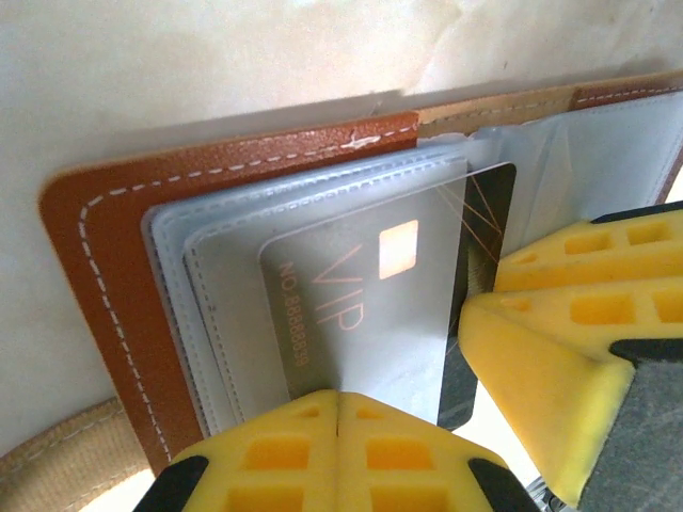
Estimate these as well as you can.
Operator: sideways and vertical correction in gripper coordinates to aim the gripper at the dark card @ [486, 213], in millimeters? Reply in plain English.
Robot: Aligning the claw with the dark card @ [486, 213] in gripper coordinates takes 32mm right and 41mm up.
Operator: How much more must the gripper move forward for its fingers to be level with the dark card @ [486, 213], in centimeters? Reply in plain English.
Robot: Counting only the direction the gripper points, the dark card @ [486, 213] is ahead of the jaw tips by 1.7cm.
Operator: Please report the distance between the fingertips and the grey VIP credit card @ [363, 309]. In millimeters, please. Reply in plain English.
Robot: From the end effector fingertips to the grey VIP credit card @ [363, 309] it is 26mm.
